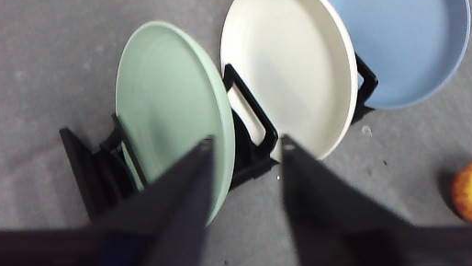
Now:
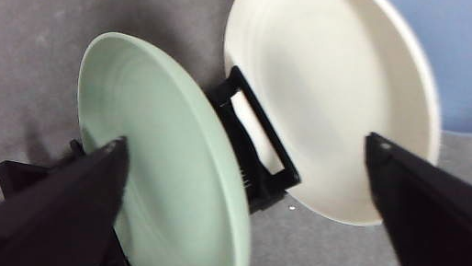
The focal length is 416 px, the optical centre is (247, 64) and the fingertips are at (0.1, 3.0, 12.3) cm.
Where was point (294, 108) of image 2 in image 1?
[271, 90]
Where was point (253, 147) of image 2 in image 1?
[246, 130]
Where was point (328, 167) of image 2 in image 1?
[298, 128]
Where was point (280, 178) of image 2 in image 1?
[265, 144]
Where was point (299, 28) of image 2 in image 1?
[271, 31]
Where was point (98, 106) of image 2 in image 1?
[130, 96]
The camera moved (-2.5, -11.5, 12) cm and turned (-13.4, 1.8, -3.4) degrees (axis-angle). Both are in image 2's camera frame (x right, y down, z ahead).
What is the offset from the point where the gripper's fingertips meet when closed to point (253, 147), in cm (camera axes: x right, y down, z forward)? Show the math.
In image 1: (246, 130)
Lens distortion: small
Corrected for the turn = (246, 130) rotated by (13.4, -1.8, 3.4) degrees = (232, 32)
Shift in y = 32 - 147 = -115 px
Pixels from centre = 32 - 64 = -32 px
Depth = (focal length * move down - pixels from centre * move ahead) / shift = (416 * (-11.5) - (-32) * 12) / (-115) = (-4784 - (-384)) / (-115) = -4400 / (-115) = 38.3 cm
Right of the camera = (x - centre x) * depth / focal length = (253 - 247) * 38.3 / 416 = 0.6 cm
Down from the camera = (y - centre y) * depth / focal length = (147 - 64) * 38.3 / 416 = 7.6 cm
From the fingertips = (right, down, depth) - fingertips = (0.6, 7.6, 38.3) - (0.1, 3.0, 12.3) = (0.5, 4.6, 26.0) cm
Would the fingertips close on that exact spot? no
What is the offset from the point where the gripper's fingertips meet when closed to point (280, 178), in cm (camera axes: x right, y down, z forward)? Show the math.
In image 1: (265, 144)
Lens distortion: small
Corrected for the turn = (265, 144) rotated by (13.4, -1.8, 3.4) degrees = (250, 46)
Shift in y = 46 - 178 = -132 px
Pixels from centre = 46 - 64 = -18 px
Depth = (focal length * move down - pixels from centre * move ahead) / shift = (416 * (-11.5) - (-18) * 12) / (-132) = (-4784 - (-216)) / (-132) = -4568 / (-132) = 34.6 cm
Right of the camera = (x - centre x) * depth / focal length = (280 - 247) * 34.6 / 416 = 2.7 cm
Down from the camera = (y - centre y) * depth / focal length = (178 - 64) * 34.6 / 416 = 9.5 cm
From the fingertips = (right, down, depth) - fingertips = (2.7, 9.5, 34.6) - (0.1, 3.0, 12.3) = (2.6, 6.5, 22.3) cm
Would the fingertips close on that exact spot? no
